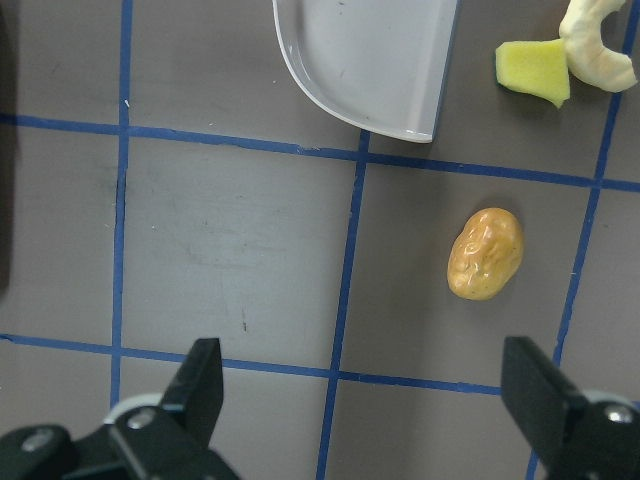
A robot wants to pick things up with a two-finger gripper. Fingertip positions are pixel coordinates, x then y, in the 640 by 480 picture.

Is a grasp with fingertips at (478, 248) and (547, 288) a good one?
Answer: No

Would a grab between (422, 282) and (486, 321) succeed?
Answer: No

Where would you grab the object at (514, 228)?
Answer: [[450, 235], [518, 272]]

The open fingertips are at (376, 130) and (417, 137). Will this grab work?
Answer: No

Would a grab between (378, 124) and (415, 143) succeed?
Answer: No

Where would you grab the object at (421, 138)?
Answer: [[362, 142], [369, 114]]

